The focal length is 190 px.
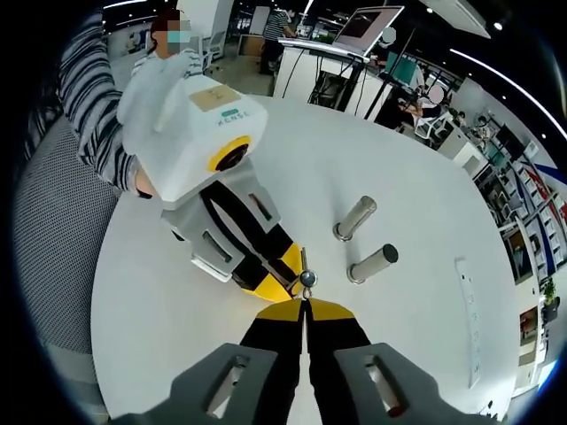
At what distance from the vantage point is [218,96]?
6.9 centimetres

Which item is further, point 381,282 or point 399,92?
point 399,92

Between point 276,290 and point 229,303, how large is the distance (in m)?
0.054

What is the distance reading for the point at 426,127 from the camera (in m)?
1.795

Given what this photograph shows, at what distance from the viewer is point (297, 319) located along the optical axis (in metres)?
0.083

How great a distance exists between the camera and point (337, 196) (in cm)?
26.5

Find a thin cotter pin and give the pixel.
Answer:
(303,261)

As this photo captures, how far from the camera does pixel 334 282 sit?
192 mm

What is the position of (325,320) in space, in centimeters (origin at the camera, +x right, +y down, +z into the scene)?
(1.5, 5.0, 8.1)

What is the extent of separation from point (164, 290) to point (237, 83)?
2889mm

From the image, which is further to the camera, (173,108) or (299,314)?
(299,314)

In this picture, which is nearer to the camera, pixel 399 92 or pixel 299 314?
pixel 299 314

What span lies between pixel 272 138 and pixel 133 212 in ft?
0.818

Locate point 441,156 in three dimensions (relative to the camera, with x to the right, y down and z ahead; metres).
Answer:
(0.601, -0.248, 0.568)

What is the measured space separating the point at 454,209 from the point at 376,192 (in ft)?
0.947

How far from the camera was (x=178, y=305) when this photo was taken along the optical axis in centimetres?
13.9

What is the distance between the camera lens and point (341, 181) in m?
0.286

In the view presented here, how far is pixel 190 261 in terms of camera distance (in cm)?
16.6
